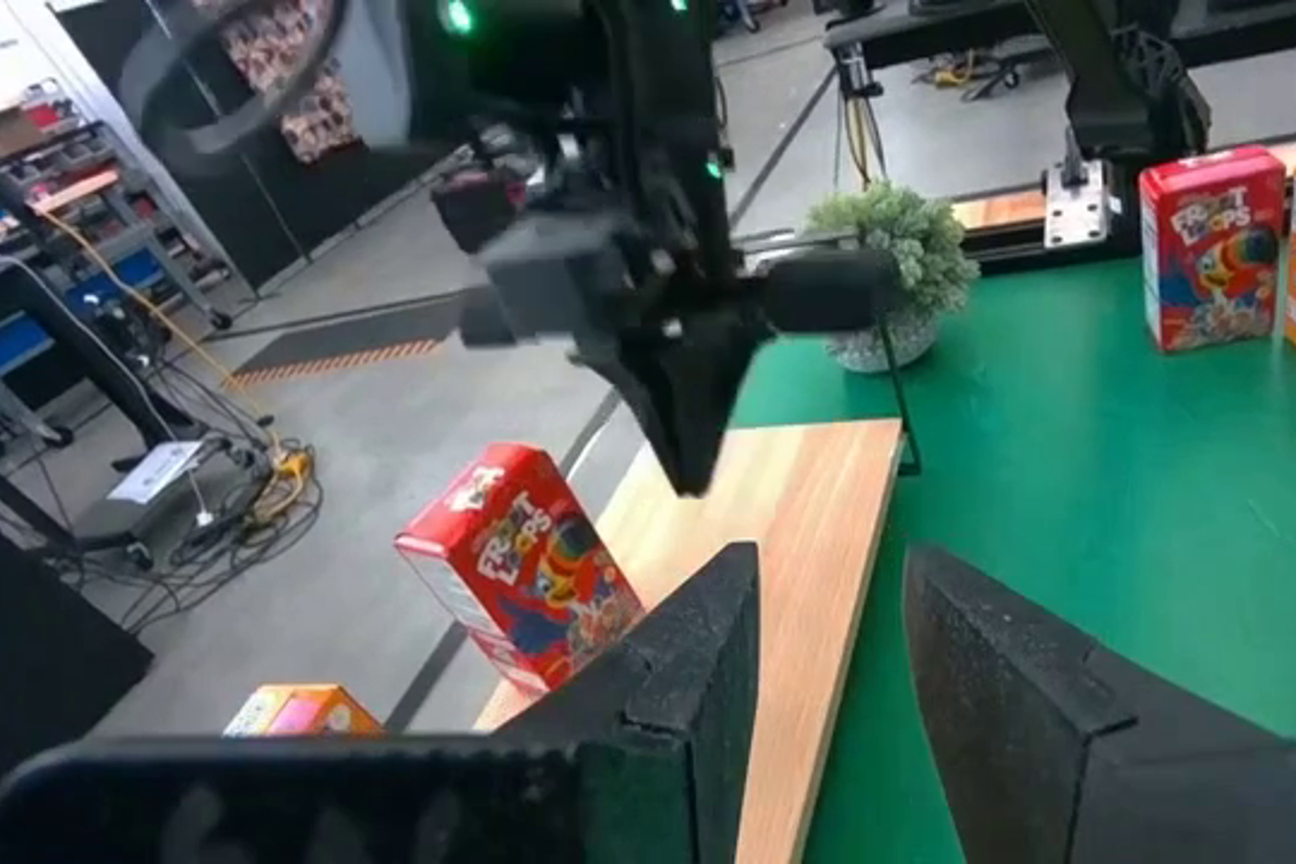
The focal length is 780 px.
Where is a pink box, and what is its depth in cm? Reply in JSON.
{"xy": [519, 565], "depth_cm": 37.9}
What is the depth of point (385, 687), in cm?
178.8
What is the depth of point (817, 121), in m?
4.225
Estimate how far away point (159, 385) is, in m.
3.181
